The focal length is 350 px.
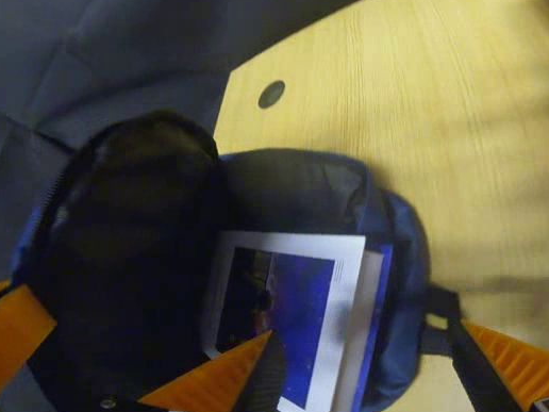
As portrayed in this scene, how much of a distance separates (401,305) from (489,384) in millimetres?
160

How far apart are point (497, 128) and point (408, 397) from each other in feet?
0.933

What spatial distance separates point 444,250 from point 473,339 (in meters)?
0.159

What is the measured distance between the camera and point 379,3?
1.348 feet

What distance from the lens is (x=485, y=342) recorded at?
0.111m

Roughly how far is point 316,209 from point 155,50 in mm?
452

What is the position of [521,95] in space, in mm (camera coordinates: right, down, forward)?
(221, -116, 239)

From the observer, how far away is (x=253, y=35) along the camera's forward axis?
51.9 cm

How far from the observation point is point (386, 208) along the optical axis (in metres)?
0.279

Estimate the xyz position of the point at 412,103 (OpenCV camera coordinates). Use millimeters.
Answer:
(142, -123, 326)

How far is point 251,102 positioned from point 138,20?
0.256 m

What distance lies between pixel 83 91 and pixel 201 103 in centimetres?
25.6

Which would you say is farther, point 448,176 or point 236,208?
point 236,208

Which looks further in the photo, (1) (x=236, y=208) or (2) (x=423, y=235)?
(1) (x=236, y=208)

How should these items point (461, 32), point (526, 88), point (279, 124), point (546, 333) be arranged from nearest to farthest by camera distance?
point (546, 333) → point (526, 88) → point (461, 32) → point (279, 124)

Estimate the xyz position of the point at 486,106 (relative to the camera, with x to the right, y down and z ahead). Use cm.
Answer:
(19.4, -10.6, 26.4)

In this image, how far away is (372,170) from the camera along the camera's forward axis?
33.8cm

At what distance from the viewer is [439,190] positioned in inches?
11.01

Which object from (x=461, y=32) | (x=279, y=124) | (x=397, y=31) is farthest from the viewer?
(x=279, y=124)

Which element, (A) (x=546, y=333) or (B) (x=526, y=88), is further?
(B) (x=526, y=88)

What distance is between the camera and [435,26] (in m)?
0.331

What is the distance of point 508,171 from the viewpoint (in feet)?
0.774

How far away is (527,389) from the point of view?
0.072m
